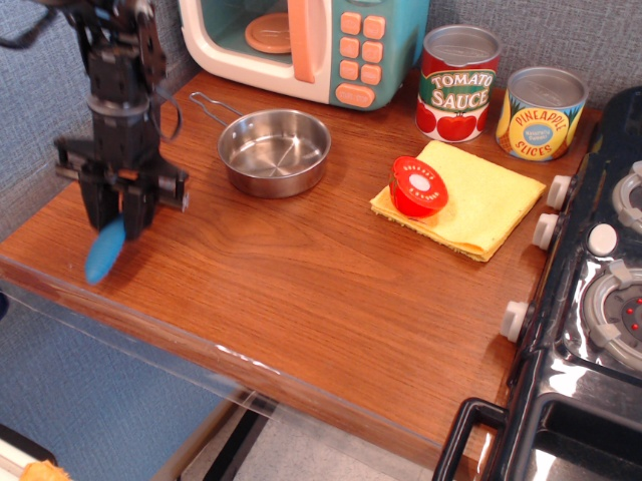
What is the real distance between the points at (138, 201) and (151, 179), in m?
0.018
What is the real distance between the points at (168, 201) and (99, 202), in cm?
5.4
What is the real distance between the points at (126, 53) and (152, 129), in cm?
6.7
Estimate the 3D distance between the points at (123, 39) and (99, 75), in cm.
3.4
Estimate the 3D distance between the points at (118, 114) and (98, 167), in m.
0.064
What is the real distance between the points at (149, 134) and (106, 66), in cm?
6.6
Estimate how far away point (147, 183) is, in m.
0.440
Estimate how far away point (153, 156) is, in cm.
44.6
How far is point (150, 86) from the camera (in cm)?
40.4
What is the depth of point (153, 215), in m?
0.475
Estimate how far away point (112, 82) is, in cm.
39.3
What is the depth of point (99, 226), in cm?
46.6
